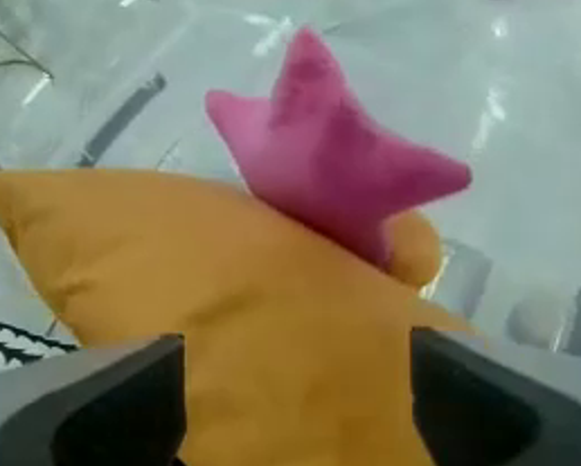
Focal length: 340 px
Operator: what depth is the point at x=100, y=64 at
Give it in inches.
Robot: Maybe 31.9 in.
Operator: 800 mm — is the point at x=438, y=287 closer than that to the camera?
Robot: yes
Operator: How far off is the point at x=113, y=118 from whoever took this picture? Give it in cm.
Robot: It's roughly 40.9 cm from the lens.
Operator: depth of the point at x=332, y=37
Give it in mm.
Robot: 769 mm.
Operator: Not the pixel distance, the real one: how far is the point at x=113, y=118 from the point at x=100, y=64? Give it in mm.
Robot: Roughly 592 mm in a straight line.
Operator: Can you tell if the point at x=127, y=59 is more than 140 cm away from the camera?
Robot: no
